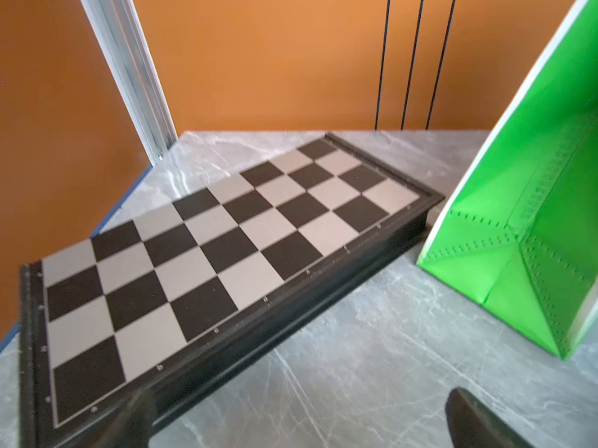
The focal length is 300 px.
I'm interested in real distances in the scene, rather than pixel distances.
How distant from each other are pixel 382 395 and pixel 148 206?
0.30m

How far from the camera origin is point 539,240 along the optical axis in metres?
0.19

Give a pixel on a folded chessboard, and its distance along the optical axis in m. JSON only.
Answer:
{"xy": [207, 250], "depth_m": 0.237}

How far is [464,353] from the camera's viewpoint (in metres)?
0.20

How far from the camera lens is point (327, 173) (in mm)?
302

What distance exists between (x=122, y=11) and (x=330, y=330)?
0.44 m

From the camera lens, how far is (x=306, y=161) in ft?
1.05

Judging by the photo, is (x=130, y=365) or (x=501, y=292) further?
(x=501, y=292)

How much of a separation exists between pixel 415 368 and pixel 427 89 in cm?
35.3

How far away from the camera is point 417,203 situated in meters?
0.26

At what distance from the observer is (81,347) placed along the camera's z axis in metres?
0.18

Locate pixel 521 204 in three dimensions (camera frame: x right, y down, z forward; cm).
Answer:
(14.2, -1.1, 19.3)

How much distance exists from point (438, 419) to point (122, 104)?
1.615 ft

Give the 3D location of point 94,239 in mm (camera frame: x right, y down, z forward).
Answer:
(-172, 13, 257)

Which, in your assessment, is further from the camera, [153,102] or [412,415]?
[153,102]

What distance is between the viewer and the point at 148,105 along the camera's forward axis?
45.3cm

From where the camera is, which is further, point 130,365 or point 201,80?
point 201,80

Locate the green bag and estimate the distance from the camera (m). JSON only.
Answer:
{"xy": [556, 179], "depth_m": 0.179}

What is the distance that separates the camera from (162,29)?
0.41m
